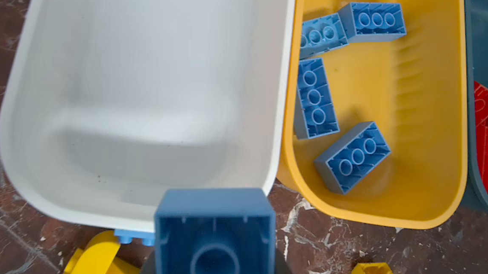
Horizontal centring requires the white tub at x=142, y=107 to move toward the right.
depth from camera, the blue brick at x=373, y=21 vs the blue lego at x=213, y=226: farther
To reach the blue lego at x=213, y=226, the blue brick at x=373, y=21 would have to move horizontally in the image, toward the left.
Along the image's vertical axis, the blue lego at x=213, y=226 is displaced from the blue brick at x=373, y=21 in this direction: down.
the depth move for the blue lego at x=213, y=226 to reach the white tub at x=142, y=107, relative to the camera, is farther
